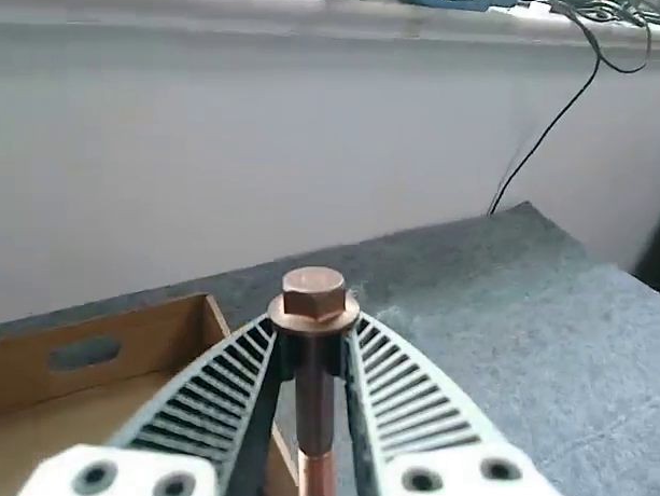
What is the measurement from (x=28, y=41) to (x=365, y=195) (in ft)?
1.09

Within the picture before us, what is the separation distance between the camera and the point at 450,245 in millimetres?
593

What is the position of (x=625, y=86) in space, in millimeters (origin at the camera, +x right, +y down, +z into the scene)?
(392, -214, 658)

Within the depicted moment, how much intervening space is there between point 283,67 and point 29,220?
0.750 ft

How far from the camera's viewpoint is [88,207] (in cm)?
38.1

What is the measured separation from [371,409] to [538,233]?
0.63m

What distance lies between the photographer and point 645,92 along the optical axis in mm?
692

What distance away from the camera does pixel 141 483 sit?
0.07 meters

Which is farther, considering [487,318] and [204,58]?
[487,318]

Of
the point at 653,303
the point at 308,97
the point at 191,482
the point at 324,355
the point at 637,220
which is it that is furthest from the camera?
the point at 637,220

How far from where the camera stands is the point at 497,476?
7.4 centimetres

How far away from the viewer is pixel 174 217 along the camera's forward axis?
0.43 m

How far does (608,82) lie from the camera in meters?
0.64

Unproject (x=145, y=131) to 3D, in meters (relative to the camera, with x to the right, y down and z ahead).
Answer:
(-0.142, -0.090, 0.372)

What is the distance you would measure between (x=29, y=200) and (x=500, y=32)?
41.6 centimetres

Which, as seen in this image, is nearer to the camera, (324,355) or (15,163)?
(324,355)

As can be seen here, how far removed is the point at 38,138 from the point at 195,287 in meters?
0.18

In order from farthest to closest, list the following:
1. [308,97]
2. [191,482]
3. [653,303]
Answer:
1. [653,303]
2. [308,97]
3. [191,482]

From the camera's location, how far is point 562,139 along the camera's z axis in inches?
26.02

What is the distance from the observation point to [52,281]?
1.299ft

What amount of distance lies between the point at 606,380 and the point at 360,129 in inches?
12.67

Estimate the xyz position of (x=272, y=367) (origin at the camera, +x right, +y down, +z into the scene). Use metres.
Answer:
(-0.013, 0.026, 0.107)

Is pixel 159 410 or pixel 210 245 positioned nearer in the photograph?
pixel 159 410
